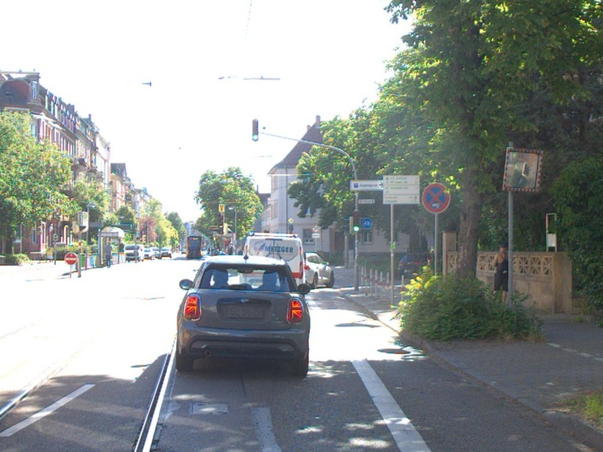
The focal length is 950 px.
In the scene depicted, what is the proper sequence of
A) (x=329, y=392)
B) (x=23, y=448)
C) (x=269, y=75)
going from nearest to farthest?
(x=23, y=448) → (x=329, y=392) → (x=269, y=75)

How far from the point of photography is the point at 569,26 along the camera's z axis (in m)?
17.9

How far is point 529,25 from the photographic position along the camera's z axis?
51.8ft

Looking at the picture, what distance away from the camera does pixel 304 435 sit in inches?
319

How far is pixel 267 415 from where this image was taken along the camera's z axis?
904 centimetres

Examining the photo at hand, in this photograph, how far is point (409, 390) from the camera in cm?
1118

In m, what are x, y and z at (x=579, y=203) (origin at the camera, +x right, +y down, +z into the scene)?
(5.71, -0.44, 19.88)

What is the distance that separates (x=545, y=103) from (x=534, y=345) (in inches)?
325

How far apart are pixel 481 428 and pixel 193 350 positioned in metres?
3.98

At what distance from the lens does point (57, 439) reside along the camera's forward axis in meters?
7.60

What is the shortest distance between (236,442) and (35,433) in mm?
1678

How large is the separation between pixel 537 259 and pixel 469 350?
9.24 m

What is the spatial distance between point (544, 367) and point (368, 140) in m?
43.2

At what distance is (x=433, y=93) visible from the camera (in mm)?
20062

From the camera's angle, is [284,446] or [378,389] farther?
[378,389]

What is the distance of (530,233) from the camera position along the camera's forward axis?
92.1 ft

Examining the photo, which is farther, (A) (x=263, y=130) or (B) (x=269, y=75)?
(B) (x=269, y=75)

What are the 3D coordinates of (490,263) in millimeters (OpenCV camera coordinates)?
(5609, 1058, 28480)

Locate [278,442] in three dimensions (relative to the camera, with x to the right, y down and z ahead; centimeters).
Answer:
(-19, 167, 767)

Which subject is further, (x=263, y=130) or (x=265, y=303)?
(x=263, y=130)

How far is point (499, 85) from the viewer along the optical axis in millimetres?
20597

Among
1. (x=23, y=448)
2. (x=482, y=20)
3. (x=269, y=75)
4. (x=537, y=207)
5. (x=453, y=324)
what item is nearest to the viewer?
(x=23, y=448)

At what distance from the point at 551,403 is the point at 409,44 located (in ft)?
29.5
